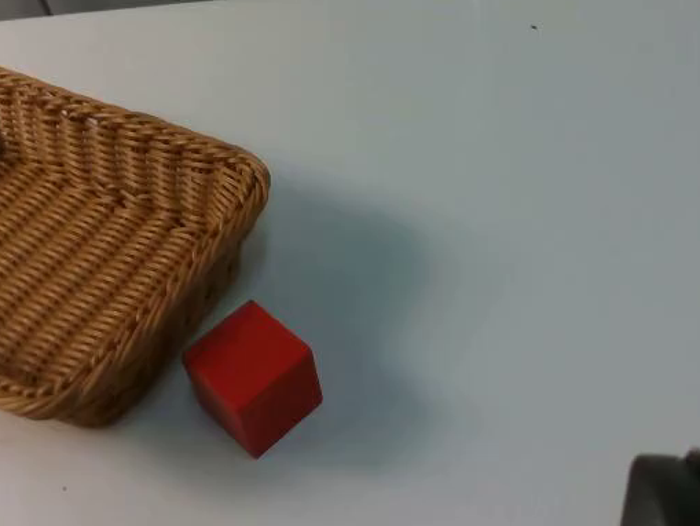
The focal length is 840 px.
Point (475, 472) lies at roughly 16.5 inches from the camera.
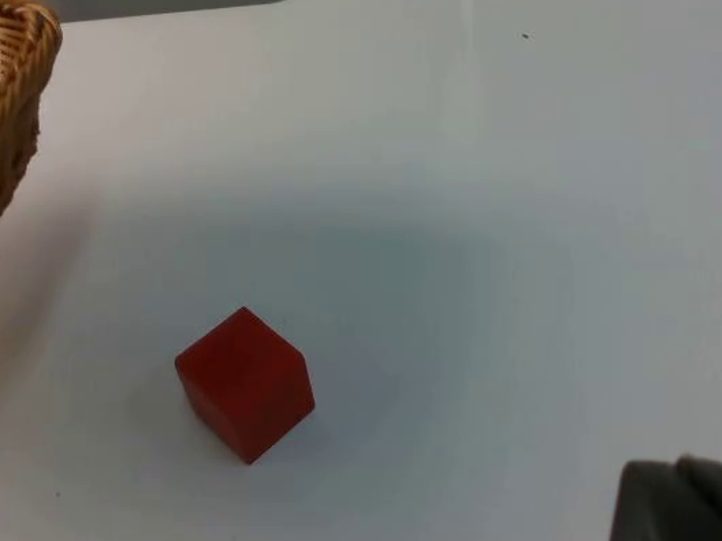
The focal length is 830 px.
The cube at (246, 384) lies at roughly 16.1 inches from the camera.
